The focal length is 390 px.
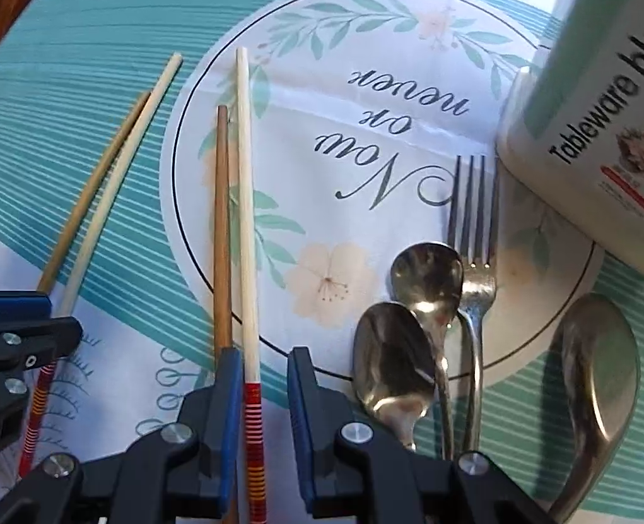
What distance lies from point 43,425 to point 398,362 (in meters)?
0.163

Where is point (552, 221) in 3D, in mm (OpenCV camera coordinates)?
(93, -16, 135)

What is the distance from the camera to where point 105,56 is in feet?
0.582

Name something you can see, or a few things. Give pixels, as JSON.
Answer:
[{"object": "holder", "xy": [641, 127]}]

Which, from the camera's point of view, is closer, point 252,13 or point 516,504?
point 516,504

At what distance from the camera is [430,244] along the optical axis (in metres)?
0.126

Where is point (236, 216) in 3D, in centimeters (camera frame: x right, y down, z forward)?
(-3.3, -1.8, 14.8)

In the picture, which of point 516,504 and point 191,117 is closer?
point 516,504

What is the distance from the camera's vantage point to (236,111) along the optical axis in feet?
0.518

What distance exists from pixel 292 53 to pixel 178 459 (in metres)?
0.168

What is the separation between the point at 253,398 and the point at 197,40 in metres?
0.174

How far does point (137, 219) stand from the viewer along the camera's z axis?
15.2 cm

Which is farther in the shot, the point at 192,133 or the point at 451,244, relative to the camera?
the point at 192,133

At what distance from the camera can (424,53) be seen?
0.155 metres

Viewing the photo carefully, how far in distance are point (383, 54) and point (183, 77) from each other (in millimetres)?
97

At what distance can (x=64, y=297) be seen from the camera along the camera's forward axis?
14.6cm

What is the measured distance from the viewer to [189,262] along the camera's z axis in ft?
0.479

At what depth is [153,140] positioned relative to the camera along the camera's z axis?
16.0 cm
